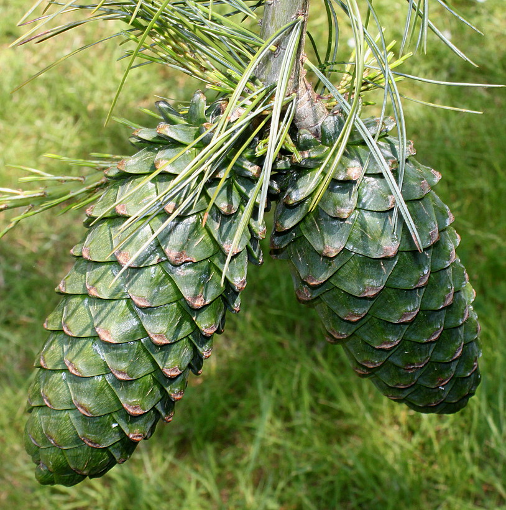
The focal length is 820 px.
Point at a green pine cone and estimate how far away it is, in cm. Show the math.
Pixel: (137, 310)
Opposite edges: (63, 481), (221, 105)
Size in pixels = √((221 - 63)² + (481 - 105)²) = 408 px
Real size ≈ 15.0 cm
Depth = focal length · real size / size in pixels = 820 · 15.0 / 408 = 30.1 cm
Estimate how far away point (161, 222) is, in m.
0.290
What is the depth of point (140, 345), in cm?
29.9
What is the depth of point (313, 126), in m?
0.305
